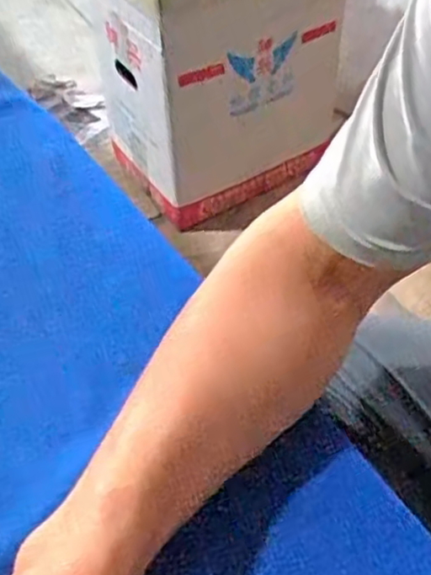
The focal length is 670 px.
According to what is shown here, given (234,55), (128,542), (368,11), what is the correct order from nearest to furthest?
(128,542) < (234,55) < (368,11)

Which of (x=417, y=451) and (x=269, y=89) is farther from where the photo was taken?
(x=269, y=89)

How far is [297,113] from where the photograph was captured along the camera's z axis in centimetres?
132.2

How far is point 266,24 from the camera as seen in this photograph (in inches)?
42.41

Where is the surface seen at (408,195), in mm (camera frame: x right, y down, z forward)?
(94, -45, 323)

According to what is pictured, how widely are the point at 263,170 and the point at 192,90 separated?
29.1 centimetres

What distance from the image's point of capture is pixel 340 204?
1.154 ft

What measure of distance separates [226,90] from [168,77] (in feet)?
0.452

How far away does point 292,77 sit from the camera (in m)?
1.215

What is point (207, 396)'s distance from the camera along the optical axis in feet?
1.132

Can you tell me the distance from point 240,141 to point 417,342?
0.812 meters

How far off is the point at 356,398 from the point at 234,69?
767mm

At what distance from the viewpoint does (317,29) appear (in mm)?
1171

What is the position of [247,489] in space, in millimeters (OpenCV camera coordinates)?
(17, 106, 360)

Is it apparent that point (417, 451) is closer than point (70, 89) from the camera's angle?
Yes

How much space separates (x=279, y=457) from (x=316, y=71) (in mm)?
1045

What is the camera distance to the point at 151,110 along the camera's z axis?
119.7 centimetres

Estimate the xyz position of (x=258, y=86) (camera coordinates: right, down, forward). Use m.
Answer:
(0.077, -0.358, 1.182)

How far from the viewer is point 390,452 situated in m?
0.512

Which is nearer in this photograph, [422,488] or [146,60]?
[422,488]

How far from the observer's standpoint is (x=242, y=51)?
3.612 ft

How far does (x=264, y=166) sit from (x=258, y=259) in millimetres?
1000

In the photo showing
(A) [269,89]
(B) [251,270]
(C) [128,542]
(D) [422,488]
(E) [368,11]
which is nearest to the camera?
(C) [128,542]
